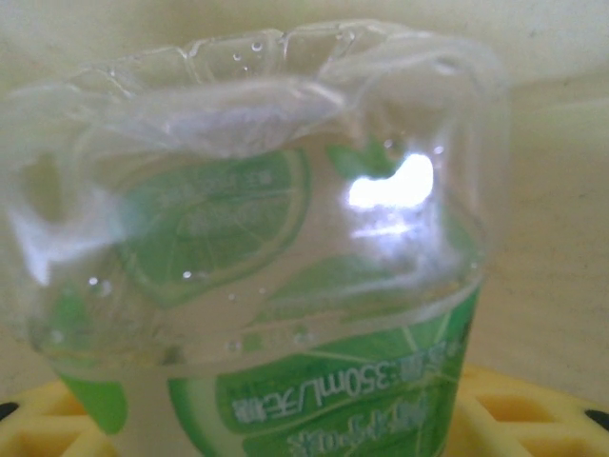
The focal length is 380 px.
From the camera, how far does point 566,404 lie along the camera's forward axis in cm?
6.6

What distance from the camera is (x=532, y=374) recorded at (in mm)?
153

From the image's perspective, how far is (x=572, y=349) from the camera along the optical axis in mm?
137

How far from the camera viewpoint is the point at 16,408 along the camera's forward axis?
0.06 meters

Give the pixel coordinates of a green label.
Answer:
[314, 381]

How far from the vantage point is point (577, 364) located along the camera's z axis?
5.30 inches

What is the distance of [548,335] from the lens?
14.7cm

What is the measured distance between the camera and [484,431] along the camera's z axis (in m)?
0.06
